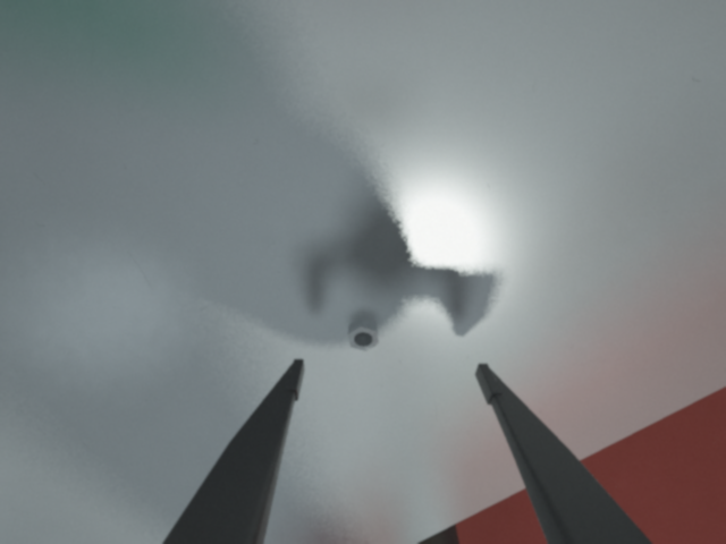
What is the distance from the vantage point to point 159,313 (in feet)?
0.53

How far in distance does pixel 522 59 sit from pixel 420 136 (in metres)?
0.04

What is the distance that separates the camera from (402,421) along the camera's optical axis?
0.21 metres

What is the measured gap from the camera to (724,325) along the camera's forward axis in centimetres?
15.7

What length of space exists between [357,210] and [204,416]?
0.19 meters

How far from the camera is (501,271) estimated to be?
0.14 meters

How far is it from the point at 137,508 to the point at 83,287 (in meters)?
0.28

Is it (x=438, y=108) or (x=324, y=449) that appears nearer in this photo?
(x=438, y=108)

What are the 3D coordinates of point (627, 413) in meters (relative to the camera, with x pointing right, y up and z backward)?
(0.184, -0.098, -0.195)

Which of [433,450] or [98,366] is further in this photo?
[433,450]

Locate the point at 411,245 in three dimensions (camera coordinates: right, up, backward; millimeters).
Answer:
(24, 13, -138)

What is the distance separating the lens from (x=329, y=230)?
135mm

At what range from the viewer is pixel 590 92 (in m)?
0.11

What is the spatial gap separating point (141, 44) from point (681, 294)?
26.8cm

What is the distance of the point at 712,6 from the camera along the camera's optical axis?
93 millimetres

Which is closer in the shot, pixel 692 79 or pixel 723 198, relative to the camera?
pixel 692 79

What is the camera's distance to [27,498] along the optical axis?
0.28 meters
